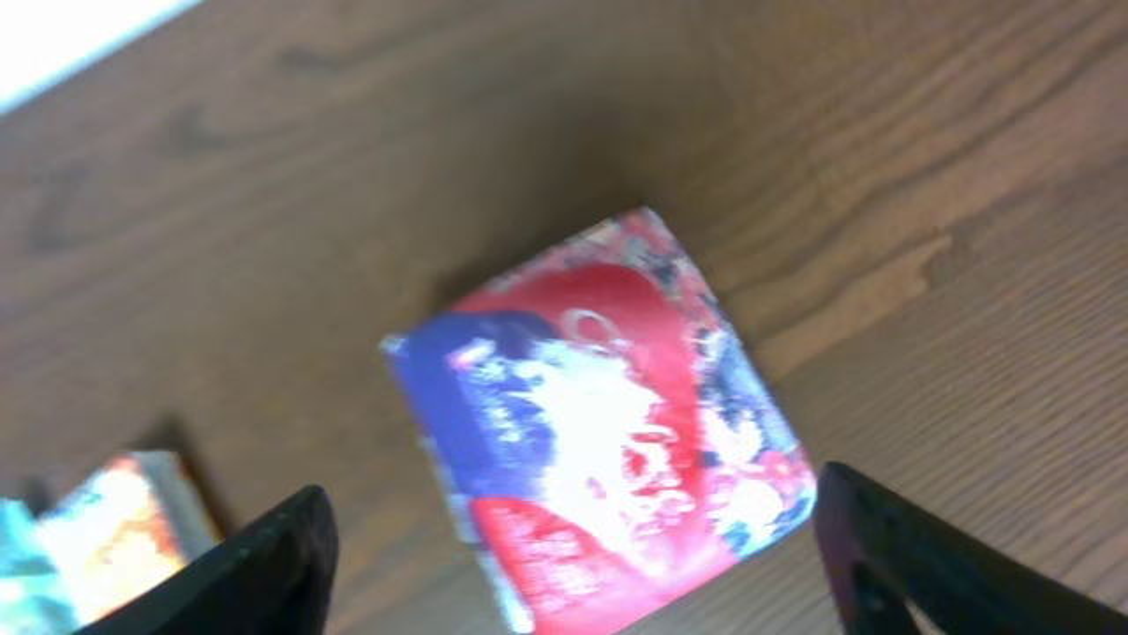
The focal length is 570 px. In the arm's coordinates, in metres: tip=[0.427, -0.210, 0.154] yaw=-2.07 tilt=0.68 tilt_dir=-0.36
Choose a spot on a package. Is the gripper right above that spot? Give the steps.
Package: at (624, 470)
Going straight down, the gripper lands at: (591, 492)
Error right in the image ≈ 0.010 m
Error up in the image ≈ 0.008 m
Image right, in the arm's axes = (cos(yaw), sin(yaw)) = (cos(-2.07), sin(-2.07)) = (-0.479, -0.878)
Image up, in the arm's axes = (-sin(yaw), cos(yaw)) = (0.878, -0.479)
Move = error right · image right + error up · image up = 0.010 · (-0.479, -0.878) + 0.008 · (0.878, -0.479) = (0.002, -0.013) m
Target = tip + move = (0.427, -0.210) + (0.002, -0.013) = (0.429, -0.223) m
Length of the move = √(0.002² + (-0.013)²) = 0.013 m
Lined up (within 0.02 m)? 0.013 < 0.02, so yes
